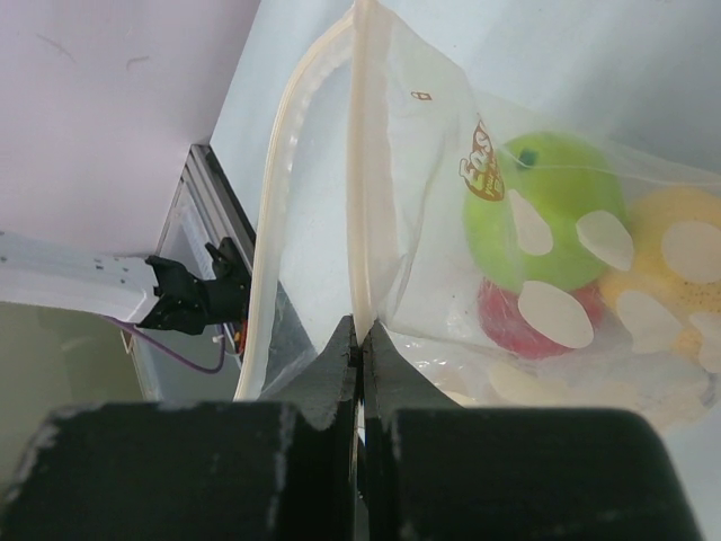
Looking through the camera, the spot at 552,127 is about 30.9cm away.
From the spot at 552,127 to the light green fruit located at 546,207 it is 5.8cm.
Of the light green fruit located at 546,207 and the spot at 237,250, the camera is farther from the spot at 237,250.
The camera depth at the spot at 17,340 is 204.4cm.
Comparing the spot at 325,312 with the spot at 95,342, the nearer to the camera is the spot at 325,312.
